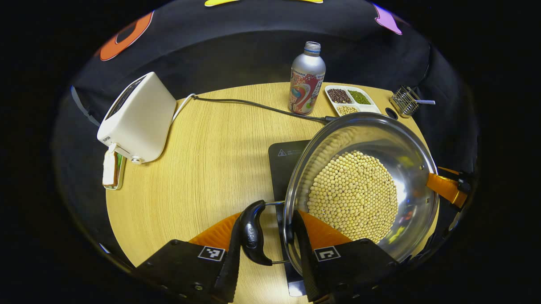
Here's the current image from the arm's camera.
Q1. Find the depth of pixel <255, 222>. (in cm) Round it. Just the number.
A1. 12

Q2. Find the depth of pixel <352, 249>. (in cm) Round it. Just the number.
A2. 6

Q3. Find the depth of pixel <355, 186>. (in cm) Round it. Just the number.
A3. 18

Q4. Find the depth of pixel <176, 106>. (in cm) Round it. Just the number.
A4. 29

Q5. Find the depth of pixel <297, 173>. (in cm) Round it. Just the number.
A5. 13

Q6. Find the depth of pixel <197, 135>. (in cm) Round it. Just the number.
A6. 24

